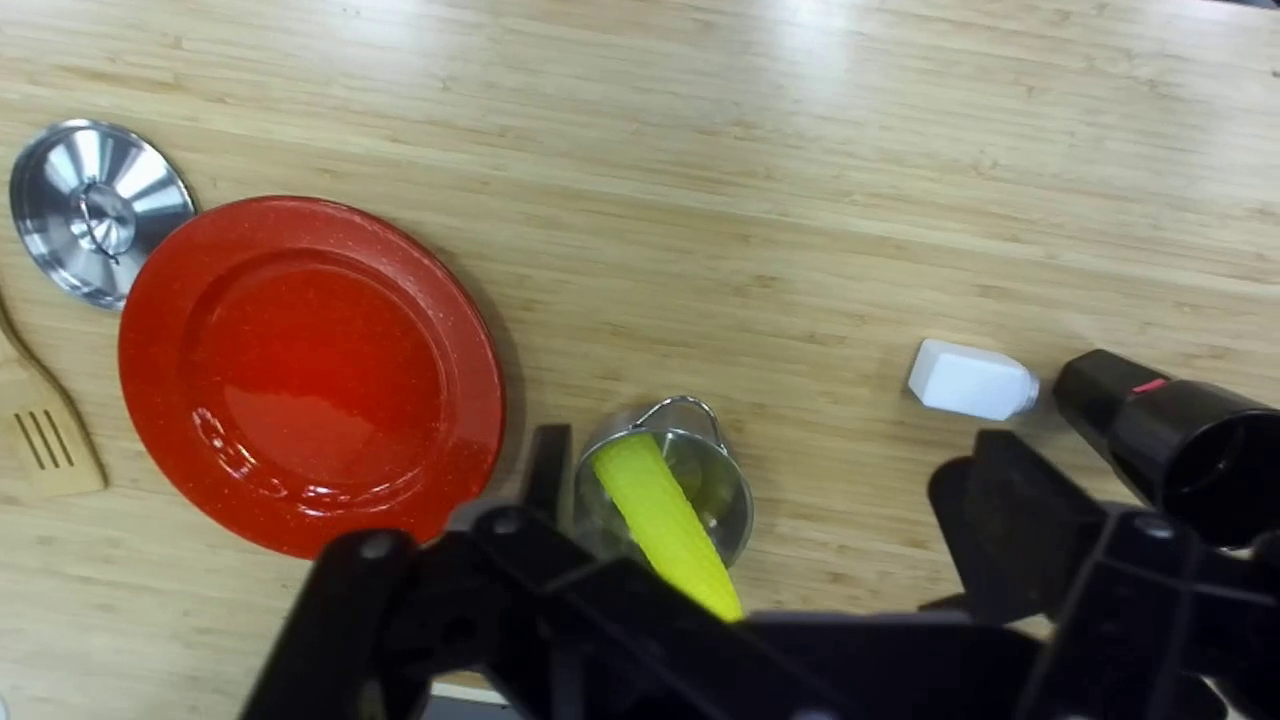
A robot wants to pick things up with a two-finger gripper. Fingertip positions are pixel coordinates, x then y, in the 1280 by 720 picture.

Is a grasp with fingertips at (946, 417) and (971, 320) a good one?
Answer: Yes

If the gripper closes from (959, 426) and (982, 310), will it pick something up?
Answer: Yes

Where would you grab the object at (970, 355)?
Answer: [[948, 417], [984, 326]]

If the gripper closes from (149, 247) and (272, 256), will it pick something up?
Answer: No

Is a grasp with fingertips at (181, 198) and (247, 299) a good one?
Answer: Yes

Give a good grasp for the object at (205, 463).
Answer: [[180, 207], [245, 289]]

